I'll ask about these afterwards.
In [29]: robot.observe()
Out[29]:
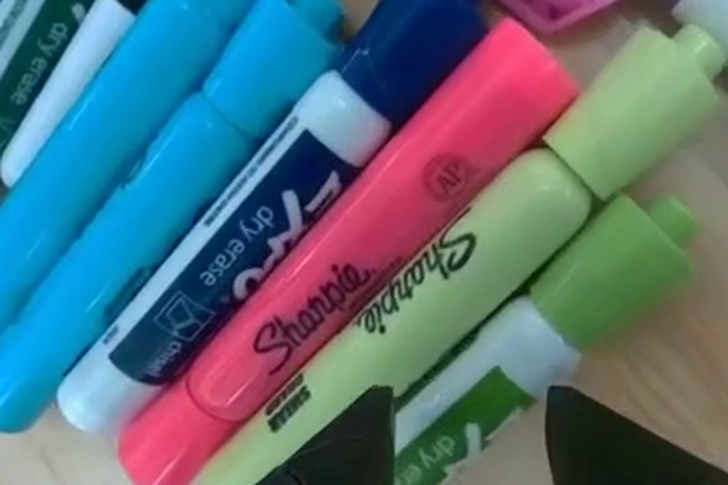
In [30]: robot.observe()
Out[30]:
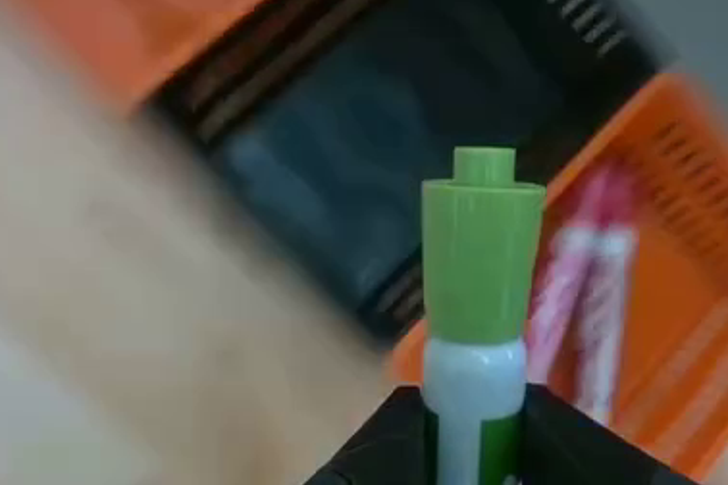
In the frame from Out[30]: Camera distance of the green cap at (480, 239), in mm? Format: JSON {"value_mm": 87}
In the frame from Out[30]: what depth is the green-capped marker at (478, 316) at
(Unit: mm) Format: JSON {"value_mm": 90}
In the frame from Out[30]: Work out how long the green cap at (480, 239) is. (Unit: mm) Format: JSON {"value_mm": 28}
